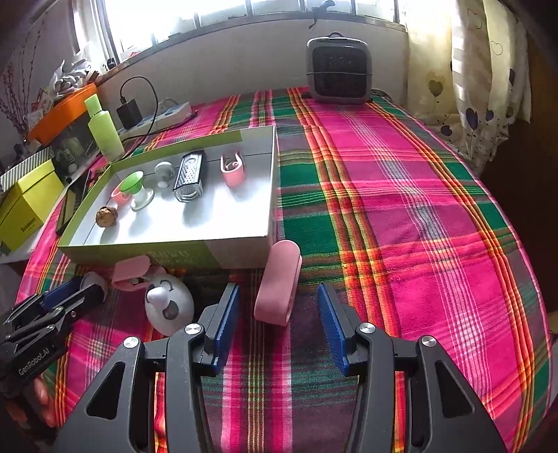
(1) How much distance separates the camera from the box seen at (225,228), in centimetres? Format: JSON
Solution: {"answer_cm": 17}
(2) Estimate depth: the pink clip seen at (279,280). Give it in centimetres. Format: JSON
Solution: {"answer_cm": 11}
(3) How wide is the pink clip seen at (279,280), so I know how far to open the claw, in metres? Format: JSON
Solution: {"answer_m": 0.02}
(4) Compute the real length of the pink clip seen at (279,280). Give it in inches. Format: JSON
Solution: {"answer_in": 2}
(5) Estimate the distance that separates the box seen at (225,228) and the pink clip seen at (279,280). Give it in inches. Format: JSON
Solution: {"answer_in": 3}
